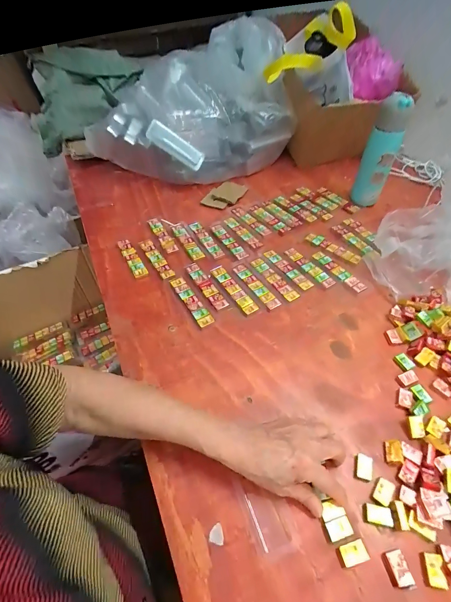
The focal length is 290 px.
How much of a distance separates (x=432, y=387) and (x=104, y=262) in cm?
59.3

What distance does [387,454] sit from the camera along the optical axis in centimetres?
35.4

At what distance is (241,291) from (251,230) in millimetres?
184

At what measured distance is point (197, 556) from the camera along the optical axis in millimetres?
299

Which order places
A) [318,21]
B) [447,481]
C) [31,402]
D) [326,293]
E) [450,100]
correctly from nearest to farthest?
1. [31,402]
2. [447,481]
3. [326,293]
4. [318,21]
5. [450,100]

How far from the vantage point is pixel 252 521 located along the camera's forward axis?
1.040 feet

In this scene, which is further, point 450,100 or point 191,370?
point 450,100

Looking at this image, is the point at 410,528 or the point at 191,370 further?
the point at 191,370

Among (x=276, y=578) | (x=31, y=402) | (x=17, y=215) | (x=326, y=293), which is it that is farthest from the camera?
(x=17, y=215)

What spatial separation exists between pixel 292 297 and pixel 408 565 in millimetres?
357

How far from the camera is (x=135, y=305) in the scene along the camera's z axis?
51.2 centimetres

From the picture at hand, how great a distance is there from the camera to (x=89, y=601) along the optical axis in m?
0.230

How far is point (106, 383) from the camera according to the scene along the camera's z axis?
32.3 cm

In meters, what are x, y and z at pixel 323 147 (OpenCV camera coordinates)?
(0.269, -0.422, 0.808)

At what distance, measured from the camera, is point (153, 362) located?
0.443m

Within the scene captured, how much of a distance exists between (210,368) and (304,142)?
0.675 meters

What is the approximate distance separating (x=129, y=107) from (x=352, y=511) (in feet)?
2.995

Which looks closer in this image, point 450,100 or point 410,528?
point 410,528

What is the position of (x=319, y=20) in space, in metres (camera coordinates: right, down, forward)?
(0.209, -0.621, 0.651)

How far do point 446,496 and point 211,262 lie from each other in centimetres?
46.6

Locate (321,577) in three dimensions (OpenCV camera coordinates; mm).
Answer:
(94, 271, 289)

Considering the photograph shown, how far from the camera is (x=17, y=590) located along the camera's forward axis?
0.196 metres

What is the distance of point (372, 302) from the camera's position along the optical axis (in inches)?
20.16
